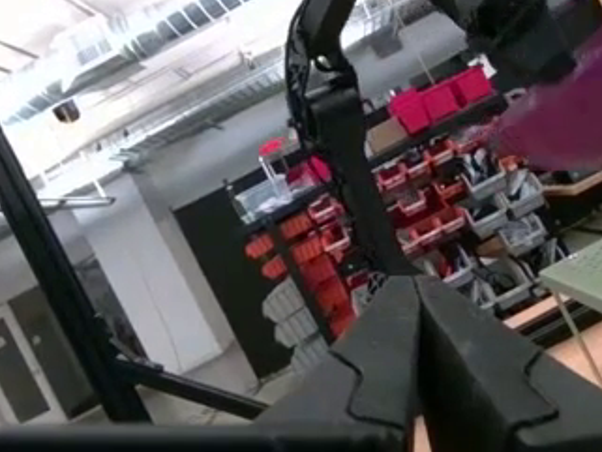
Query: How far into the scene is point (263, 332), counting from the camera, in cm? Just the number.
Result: 466.5
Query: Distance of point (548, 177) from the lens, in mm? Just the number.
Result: 2333
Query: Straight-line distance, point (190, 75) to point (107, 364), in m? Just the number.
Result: 3.916
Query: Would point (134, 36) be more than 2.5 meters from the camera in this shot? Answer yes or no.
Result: Yes
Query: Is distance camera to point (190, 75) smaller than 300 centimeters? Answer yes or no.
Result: No
